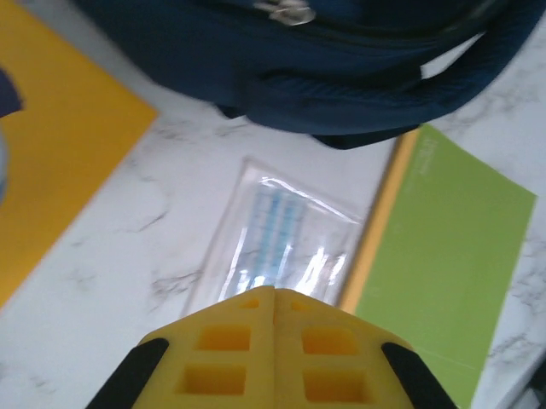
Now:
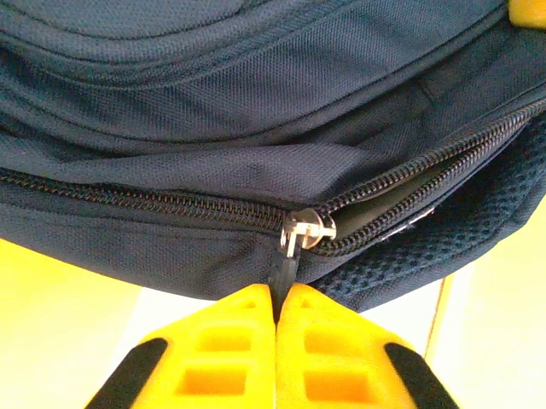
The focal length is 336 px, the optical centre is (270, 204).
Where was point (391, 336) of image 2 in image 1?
on the gripper
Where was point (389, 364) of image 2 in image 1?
on the gripper
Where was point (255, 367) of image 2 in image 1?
on the gripper
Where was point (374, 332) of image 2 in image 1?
on the gripper
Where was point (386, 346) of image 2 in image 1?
on the gripper
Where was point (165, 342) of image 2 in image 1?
on the gripper
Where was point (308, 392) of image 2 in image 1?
on the gripper
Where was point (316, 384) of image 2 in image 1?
on the gripper
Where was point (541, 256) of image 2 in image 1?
[452, 209]
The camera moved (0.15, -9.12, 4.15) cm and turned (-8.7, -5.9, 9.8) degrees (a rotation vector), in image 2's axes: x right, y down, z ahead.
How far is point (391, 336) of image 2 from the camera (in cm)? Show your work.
Match in image 1: it moves with the camera, so can't triangulate
Estimated depth ≈ 6.6 cm
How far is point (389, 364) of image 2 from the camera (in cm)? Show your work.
Match in image 1: it moves with the camera, so can't triangulate
Estimated depth ≈ 5.7 cm
